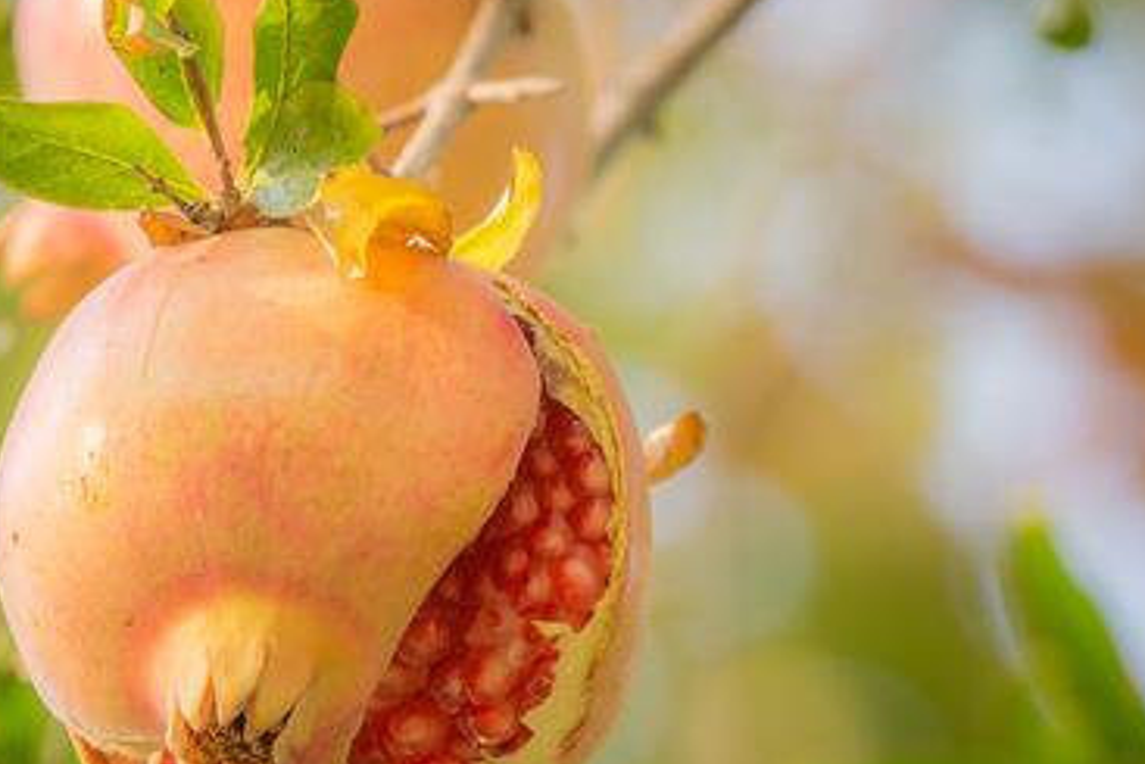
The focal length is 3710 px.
Quick one: the spot at (x=616, y=285) nearer the lens than the red seed cluster? Yes or no? No
Is the spot at (x=1118, y=472) nearer to the camera than the spot at (x=491, y=366), or the other way round? The spot at (x=491, y=366) is in front.
How far away does the pomegranate @ (x=322, y=550) sit from the point where this was shot? Approximately 48.0 centimeters.
The red seed cluster @ (x=450, y=665) is how far from the pomegranate @ (x=322, y=550)? They're about 3.6 centimeters apart.
What's the z-distance of the spot at (x=198, y=213) from the camera? Maybe 50.6 centimeters.
